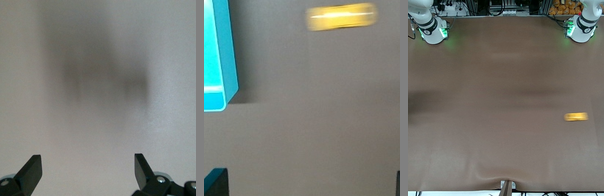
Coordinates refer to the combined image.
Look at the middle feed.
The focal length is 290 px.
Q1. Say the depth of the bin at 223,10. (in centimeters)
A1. 56.8 centimeters

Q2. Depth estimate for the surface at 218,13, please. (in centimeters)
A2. 54.1 centimeters

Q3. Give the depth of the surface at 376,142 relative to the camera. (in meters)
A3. 0.646 meters

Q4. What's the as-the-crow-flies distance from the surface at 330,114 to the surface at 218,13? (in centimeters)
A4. 30.9 centimeters

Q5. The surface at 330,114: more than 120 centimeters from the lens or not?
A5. No

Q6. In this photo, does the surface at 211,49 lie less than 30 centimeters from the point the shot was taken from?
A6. No

